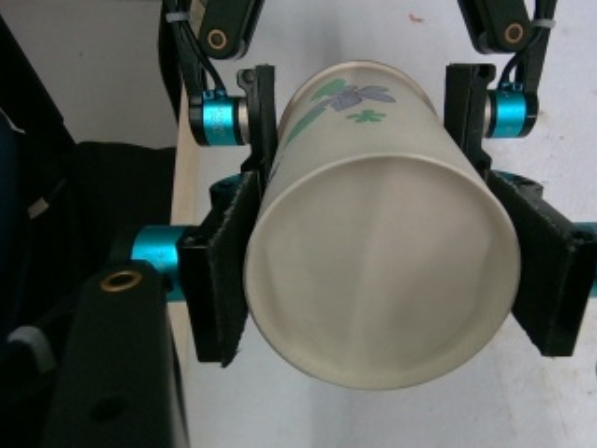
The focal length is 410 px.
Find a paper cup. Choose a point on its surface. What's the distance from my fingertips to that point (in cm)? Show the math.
Where the fingertips would meet: at (371, 247), depth ~ 11.2 cm
Paper cup: at (385, 256), depth ~ 7.9 cm
Ahead = object depth - fingertip depth = 7.9 - 11.2 = -3.3 cm
Right of the fingertips ~ 0.0 cm
Down from the fingertips ~ 0.0 cm
Total distance = sqrt(ahead**2 + right**2 + down**2) = sqrt((-3.3)**2 + 0.0**2 + 0.0**2) = 3.3 cm
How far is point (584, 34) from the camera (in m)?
0.285
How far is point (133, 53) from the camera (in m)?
1.027
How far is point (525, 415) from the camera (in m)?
0.177
